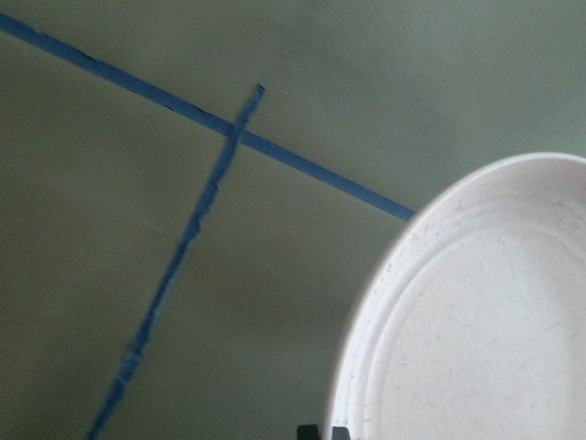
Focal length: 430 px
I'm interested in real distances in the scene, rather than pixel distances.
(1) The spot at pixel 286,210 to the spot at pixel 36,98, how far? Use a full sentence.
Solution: Measured point to point, the spot at pixel 286,210 and the spot at pixel 36,98 are 171 mm apart.
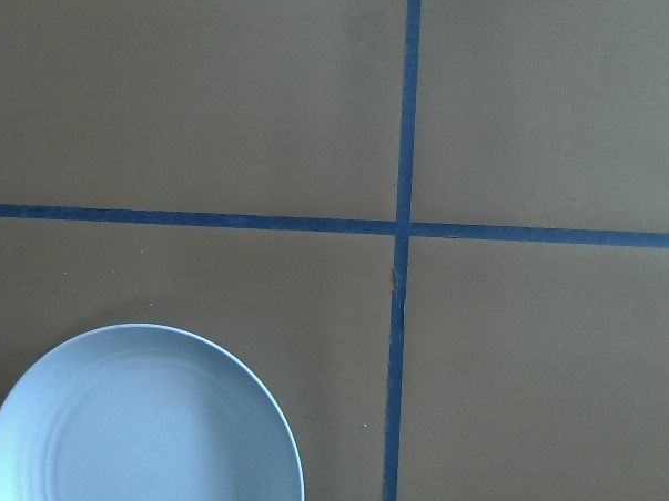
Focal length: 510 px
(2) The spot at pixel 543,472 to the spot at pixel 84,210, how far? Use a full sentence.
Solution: Measured point to point, the spot at pixel 543,472 and the spot at pixel 84,210 are 389 mm apart.
